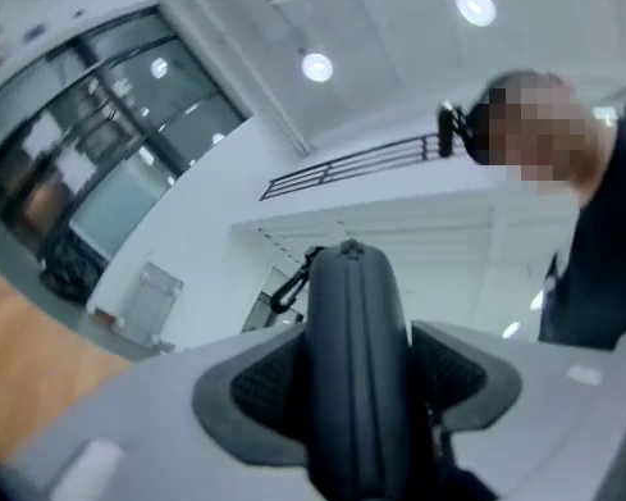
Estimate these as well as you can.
Checking: how far is the point at (439, 241) from my camera right now?
[A] 28.4 feet [B] 6.1 feet [C] 13.2 feet
B
Looking at this photo, what's the depth of the point at (293, 137)?
[A] 8.4 feet [B] 18.2 feet [C] 26.7 feet [D] 12.4 feet
D
The point at (283, 142): less than 21 feet from camera?
[A] No [B] Yes
B
Report the depth value at the point at (295, 191).
[A] 40.5 feet [B] 18.5 feet [C] 8.5 feet
C
Checking: how far is the point at (323, 85) from my camera right now?
[A] 18.4 feet [B] 9.4 feet [C] 36.0 feet
B
How far off is the point at (283, 142) from the point at (295, 191)?
[A] 2.0 feet [B] 1.1 feet [C] 6.5 feet [D] 3.6 feet
C
Given 19 feet, is the point at (216, 68) nearer the camera than that?
[A] No [B] Yes
B
